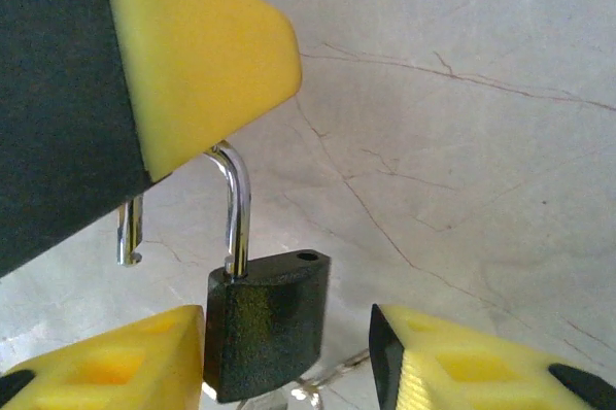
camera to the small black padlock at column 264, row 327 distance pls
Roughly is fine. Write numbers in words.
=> Three inches
